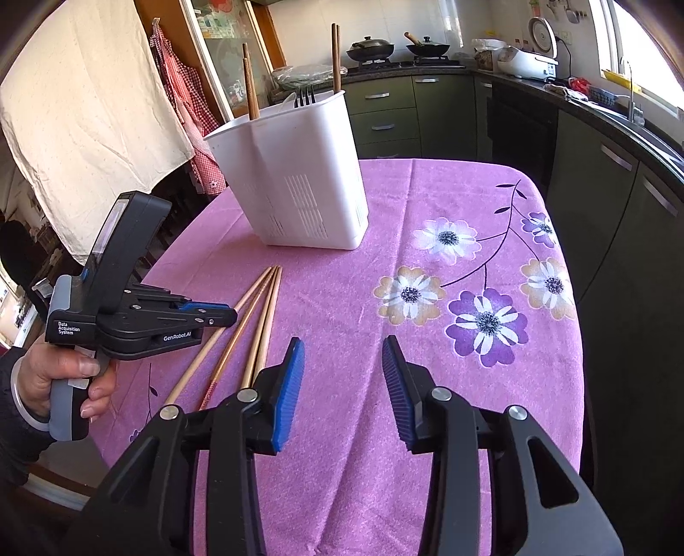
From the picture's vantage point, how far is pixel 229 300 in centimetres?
27.4

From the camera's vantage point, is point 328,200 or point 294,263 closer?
point 328,200

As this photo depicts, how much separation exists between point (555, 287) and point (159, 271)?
53.1cm

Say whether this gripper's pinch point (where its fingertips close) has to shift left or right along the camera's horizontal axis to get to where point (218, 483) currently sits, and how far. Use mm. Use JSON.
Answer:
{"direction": "left", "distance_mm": 29}

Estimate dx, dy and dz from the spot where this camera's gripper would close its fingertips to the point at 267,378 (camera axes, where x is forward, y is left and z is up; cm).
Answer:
(-3.8, 2.8, 0.1)

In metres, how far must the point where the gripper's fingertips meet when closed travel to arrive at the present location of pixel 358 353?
0.073

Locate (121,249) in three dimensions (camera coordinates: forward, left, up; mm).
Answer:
(116, 129, 20)

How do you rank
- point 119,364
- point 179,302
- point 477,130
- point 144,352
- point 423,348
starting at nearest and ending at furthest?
point 144,352 → point 423,348 → point 179,302 → point 119,364 → point 477,130

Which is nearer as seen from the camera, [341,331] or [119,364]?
[341,331]

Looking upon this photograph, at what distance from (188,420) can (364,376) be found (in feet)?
0.455

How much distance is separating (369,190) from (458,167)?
0.499ft

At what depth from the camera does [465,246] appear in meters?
0.244

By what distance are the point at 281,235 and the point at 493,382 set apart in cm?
25.8

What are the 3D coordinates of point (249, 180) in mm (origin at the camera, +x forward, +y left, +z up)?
(240, 90, 102)

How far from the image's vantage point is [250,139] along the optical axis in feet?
0.649

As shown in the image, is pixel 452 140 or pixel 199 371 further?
pixel 452 140

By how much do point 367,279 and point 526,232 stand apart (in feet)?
0.624

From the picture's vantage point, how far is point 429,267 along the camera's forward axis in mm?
238

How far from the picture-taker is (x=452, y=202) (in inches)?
11.67

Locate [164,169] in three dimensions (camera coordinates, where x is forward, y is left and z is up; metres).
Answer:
(0.970, 0.835, 0.540)

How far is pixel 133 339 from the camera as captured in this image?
11.9cm

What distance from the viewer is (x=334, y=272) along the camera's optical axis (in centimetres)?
26.4

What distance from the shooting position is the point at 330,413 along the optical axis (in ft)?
0.563

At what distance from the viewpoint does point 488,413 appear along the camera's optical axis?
2.76 inches

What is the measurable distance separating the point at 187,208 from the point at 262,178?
2.341 meters

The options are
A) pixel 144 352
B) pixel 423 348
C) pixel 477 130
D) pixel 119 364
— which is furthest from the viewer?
pixel 477 130

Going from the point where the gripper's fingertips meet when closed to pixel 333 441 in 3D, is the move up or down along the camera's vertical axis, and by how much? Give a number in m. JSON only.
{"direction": "down", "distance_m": 0.072}
